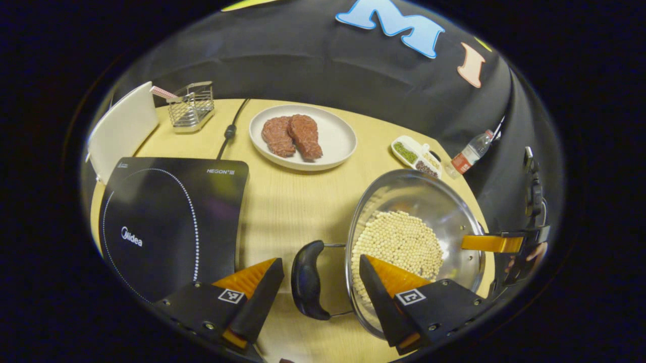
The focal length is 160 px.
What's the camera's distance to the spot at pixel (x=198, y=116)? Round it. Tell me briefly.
The spot at pixel (x=198, y=116) has a depth from the camera of 23 centimetres.

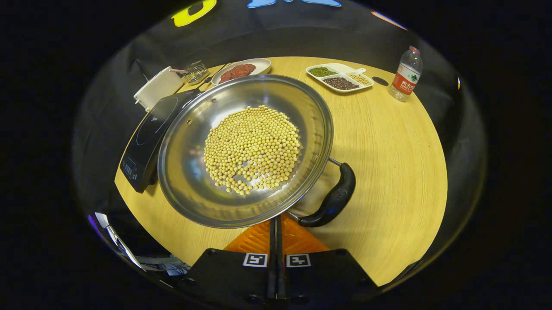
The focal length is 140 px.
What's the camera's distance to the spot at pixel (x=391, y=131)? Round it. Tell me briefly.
The spot at pixel (x=391, y=131) has a depth from the camera of 20 centimetres.

